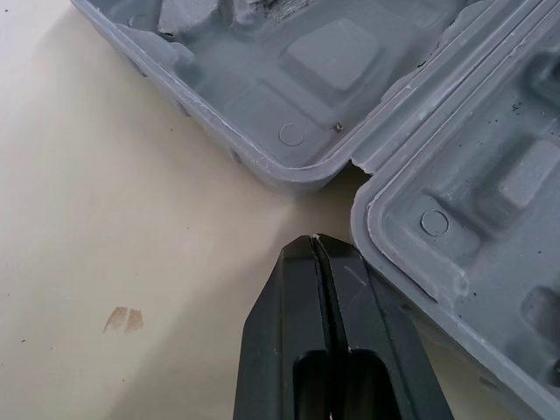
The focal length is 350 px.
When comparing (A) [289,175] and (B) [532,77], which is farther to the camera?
(B) [532,77]

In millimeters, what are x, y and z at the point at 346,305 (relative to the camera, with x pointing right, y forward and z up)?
(12, 64, -17)

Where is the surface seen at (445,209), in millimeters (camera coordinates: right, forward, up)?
(46, 97, 1)

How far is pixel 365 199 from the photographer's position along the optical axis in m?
0.08

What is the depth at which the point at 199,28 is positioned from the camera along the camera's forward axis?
0.13m

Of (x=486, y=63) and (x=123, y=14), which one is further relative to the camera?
(x=123, y=14)

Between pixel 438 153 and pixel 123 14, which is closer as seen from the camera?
pixel 438 153

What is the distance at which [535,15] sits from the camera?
10.6 cm

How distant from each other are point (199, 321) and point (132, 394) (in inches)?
0.94

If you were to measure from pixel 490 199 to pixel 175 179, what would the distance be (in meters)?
0.10

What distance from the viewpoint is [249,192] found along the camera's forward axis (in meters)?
0.11

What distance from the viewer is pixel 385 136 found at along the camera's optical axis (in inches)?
3.57

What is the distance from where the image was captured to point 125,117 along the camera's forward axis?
12.4 centimetres

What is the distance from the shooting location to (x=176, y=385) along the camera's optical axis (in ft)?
0.29

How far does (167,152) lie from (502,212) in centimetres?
10.5

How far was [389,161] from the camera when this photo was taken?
0.286 ft

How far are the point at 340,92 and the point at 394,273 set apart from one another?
67 mm

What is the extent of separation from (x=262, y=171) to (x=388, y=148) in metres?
0.03

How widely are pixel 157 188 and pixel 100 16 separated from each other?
0.194 feet

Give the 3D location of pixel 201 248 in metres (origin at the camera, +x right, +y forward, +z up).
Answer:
(-0.024, 0.103, -0.011)

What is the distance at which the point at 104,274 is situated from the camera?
0.334 feet
